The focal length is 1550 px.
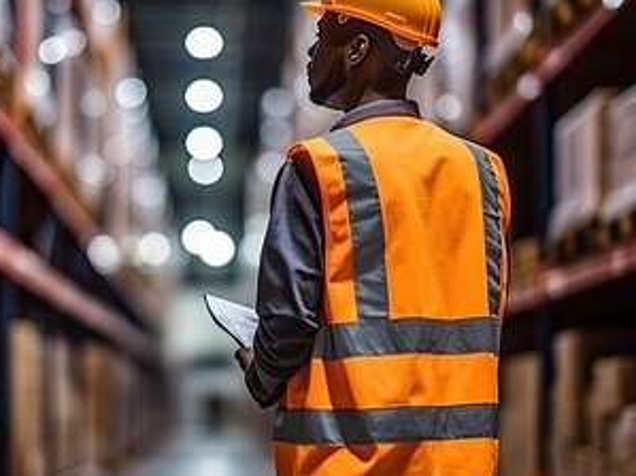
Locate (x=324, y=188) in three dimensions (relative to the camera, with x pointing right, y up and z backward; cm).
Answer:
(1, 9, -285)

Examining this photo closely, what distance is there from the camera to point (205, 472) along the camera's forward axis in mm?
18378

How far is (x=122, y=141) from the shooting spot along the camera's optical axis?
18.9 metres

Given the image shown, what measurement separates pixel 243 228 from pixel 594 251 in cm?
3413

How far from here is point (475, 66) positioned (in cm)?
953

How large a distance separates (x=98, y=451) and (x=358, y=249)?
43.6 feet

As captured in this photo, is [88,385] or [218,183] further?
[218,183]

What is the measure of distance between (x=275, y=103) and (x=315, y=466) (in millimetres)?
23456

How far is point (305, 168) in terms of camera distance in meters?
2.89

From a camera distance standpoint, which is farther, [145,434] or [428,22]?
[145,434]

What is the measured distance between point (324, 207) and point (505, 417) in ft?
20.8

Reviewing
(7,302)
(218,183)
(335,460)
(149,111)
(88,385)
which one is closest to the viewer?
(335,460)

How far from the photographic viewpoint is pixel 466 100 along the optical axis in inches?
380

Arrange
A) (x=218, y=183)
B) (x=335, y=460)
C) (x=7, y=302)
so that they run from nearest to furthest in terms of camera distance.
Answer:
(x=335, y=460) < (x=7, y=302) < (x=218, y=183)

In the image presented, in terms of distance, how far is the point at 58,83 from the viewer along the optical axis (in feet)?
39.3

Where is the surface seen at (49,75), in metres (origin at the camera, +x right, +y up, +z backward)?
(-2.04, 1.24, -11.70)

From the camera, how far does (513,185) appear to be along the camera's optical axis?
34.9 ft

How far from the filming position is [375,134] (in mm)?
2954

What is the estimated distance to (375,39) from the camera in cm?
307

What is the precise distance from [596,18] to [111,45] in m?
11.1

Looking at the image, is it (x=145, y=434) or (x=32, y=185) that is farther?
(x=145, y=434)

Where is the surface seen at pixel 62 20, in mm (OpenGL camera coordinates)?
(-2035, 1739, -12286)

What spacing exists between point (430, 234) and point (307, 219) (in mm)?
235
